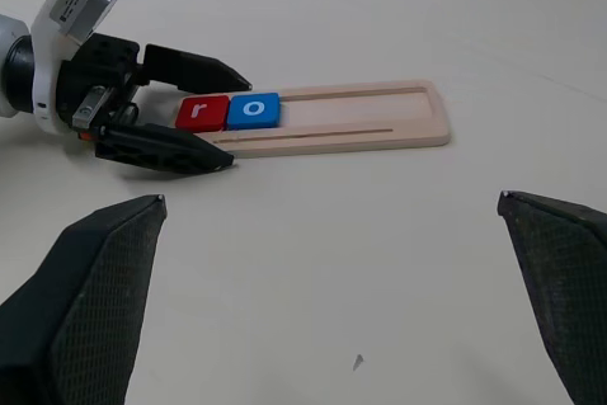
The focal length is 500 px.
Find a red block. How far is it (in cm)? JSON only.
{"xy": [203, 113], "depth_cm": 31.8}
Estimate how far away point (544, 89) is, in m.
0.314
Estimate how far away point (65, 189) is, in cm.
29.2
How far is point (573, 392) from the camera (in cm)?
7.8
